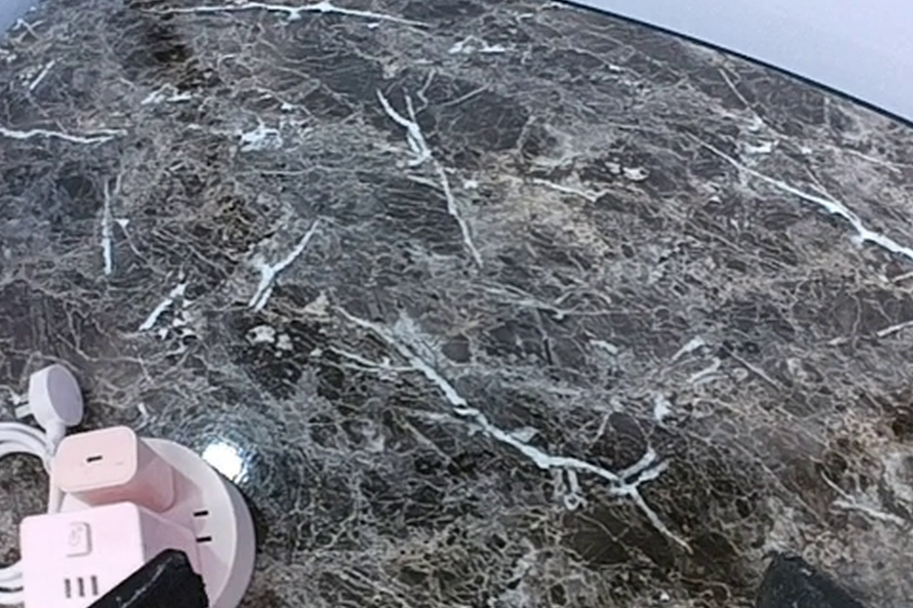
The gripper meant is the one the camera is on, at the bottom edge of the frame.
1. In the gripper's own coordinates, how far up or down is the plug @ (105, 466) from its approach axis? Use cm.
9.2 cm down
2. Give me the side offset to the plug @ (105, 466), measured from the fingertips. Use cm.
16.1 cm to the left
